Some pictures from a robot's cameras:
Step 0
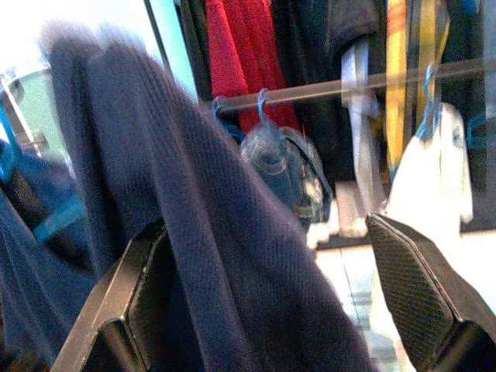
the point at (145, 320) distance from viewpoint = 3.0 inches
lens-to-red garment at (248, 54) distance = 30.3 inches
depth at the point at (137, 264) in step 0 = 3.2 inches
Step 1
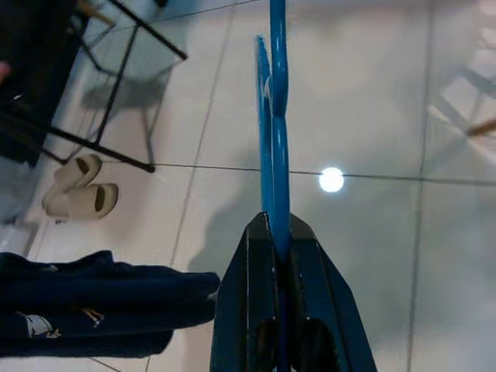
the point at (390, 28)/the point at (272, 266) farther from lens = The point at (390, 28)
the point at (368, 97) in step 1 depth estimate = 32.7 inches
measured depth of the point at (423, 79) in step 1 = 31.2 inches
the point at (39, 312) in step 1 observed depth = 14.0 inches
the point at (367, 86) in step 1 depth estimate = 33.0 inches
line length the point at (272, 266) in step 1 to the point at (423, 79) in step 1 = 34.9 inches
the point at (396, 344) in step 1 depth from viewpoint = 25.8 inches
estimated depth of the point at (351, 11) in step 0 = 24.6 inches
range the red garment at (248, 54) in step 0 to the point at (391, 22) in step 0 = 12.7 inches
